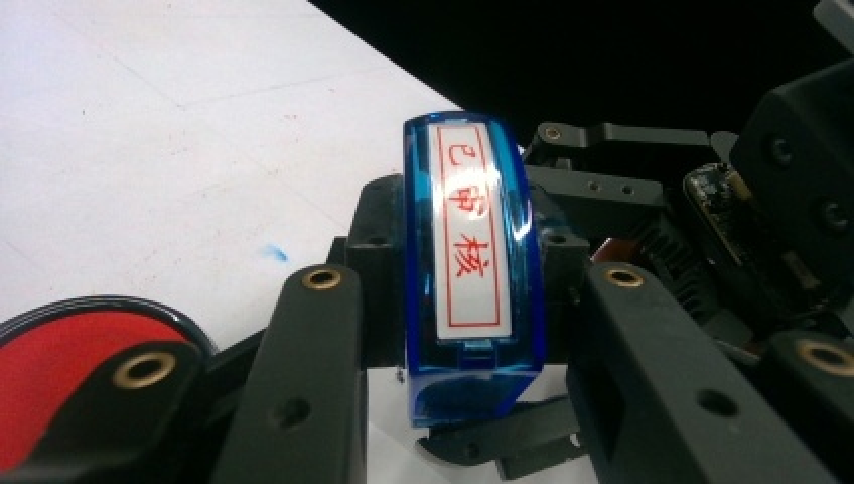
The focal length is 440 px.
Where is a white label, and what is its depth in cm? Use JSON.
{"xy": [470, 251], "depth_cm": 7.9}
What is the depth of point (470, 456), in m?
0.095
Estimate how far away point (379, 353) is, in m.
0.086
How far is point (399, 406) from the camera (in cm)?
18.2
